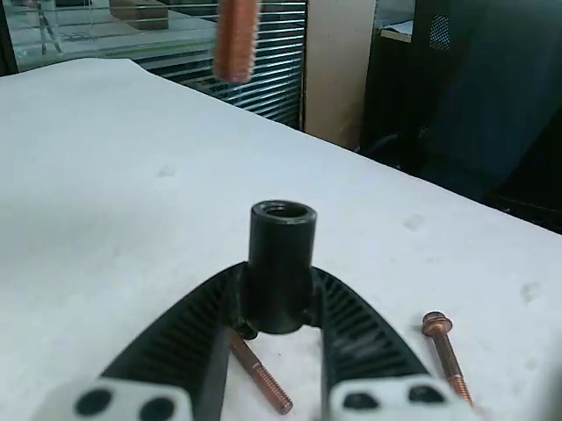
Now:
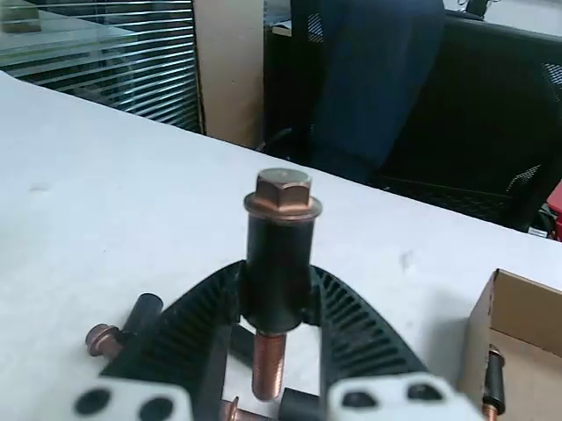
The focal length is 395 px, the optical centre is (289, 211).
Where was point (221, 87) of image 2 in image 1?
[324, 88]
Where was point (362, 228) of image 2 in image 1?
[478, 250]
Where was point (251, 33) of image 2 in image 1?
[360, 36]
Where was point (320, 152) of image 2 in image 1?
[432, 163]
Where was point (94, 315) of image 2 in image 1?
hidden
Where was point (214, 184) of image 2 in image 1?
[323, 187]
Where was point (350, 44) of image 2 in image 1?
[482, 51]
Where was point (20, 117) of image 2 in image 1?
[152, 108]
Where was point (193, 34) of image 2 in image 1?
[303, 35]
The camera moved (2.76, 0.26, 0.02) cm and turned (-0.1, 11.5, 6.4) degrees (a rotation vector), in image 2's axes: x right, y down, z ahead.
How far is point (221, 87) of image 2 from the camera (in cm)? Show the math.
Same point in image 1: (324, 88)
Lens distortion: small
With the camera's turn undone = (324, 88) rotated by (0.1, -11.5, -6.4) degrees = (230, 88)
Shift in x = 230 - 221 = 9 px, too small to triangulate
Estimated depth: about 122.2 cm
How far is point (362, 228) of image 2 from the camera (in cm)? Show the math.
Same point in image 1: (478, 250)
Lens distortion: small
With the camera's turn undone = (478, 250) rotated by (0.1, -11.5, -6.4) degrees = (391, 231)
Shift in x = 391 - 362 = 29 px
Pixels from centre = 391 - 289 = 102 px
Depth = (focal length * move right - pixels from centre * move ahead) / shift = (395 * 2.76 - 102 * 0.02) / 29 = (1090.2 - 2.04) / 29 = 1088.16 / 29 = 37.5 cm
